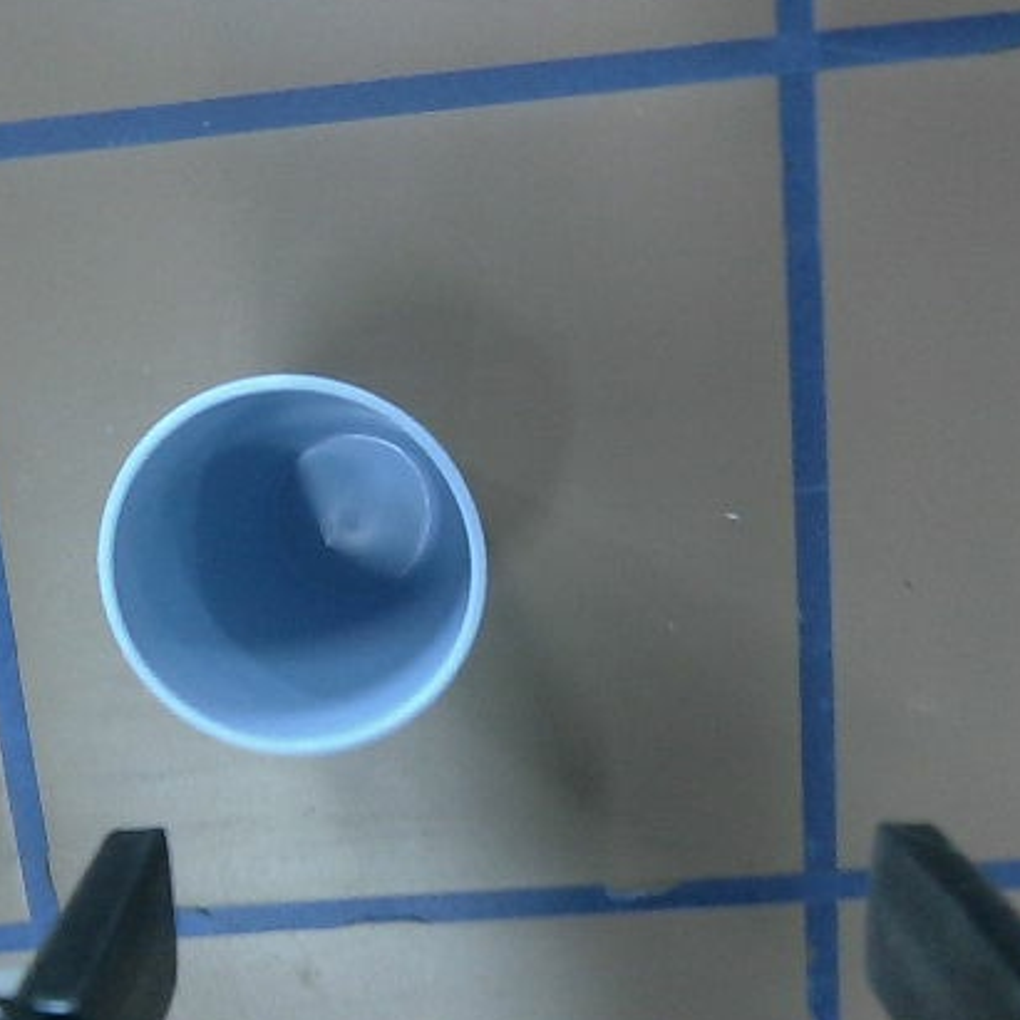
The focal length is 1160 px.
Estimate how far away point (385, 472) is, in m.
0.332
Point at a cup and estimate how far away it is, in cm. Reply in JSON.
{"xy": [296, 542], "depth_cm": 33.6}
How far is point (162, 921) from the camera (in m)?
0.140
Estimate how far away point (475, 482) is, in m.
0.330
